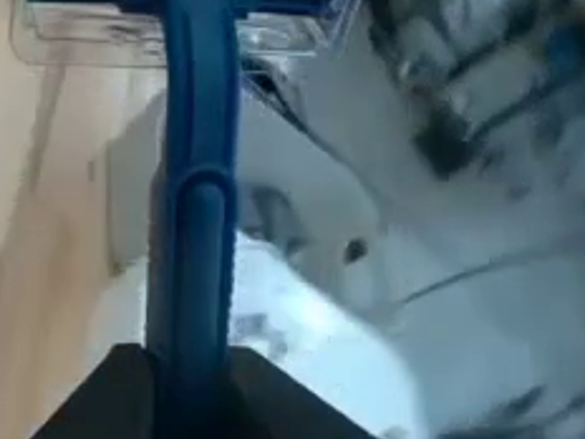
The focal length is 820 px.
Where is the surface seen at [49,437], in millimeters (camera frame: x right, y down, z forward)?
(-23, 20, 73)

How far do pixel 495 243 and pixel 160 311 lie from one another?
15.238ft

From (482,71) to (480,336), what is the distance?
1.827 metres

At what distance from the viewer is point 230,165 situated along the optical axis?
9.9 centimetres

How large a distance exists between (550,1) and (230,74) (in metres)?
5.059

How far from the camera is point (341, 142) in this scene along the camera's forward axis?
3.635m

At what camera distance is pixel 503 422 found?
10.818 feet

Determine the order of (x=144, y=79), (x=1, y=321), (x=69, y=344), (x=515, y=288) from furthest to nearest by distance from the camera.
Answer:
(x=515, y=288) > (x=144, y=79) > (x=69, y=344) > (x=1, y=321)

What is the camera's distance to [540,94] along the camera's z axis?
4825mm

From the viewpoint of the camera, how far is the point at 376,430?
0.506 m

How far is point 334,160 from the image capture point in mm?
604

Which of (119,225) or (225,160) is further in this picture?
(119,225)

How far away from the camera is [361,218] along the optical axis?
2.033 ft

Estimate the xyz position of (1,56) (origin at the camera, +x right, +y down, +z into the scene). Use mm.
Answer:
(-182, -103, 491)

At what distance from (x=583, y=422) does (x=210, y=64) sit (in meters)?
3.950

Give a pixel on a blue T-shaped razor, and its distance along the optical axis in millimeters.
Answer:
(187, 56), 97 millimeters

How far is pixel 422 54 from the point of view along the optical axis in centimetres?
506.1

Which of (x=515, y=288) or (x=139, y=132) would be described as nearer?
(x=139, y=132)
